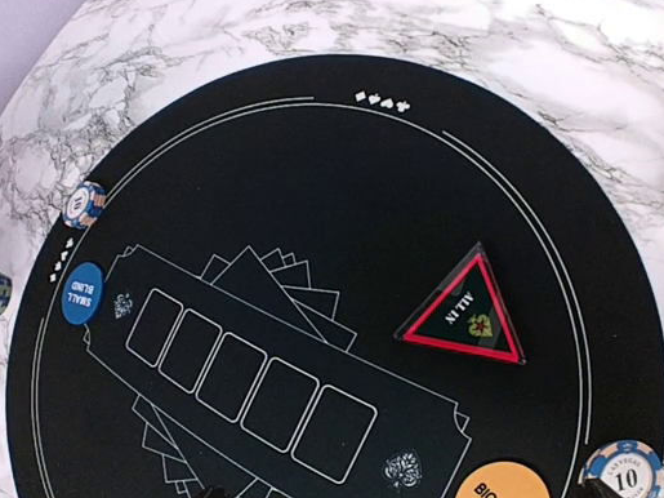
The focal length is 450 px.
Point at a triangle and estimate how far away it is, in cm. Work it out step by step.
Pixel: (463, 318)
Edge pixels: (402, 340), (503, 302)
Size in pixels = sqrt((503 - 402)^2 + (340 - 302)^2) = 108 px
Physical size: about 5.7 cm
Depth = focal length * physical size / size in pixels = 450 * 5.7 / 108 = 23.8 cm
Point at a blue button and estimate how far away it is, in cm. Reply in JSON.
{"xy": [81, 298], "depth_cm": 27.7}
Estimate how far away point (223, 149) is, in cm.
29.6
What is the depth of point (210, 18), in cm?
36.0
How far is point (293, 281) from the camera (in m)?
0.26
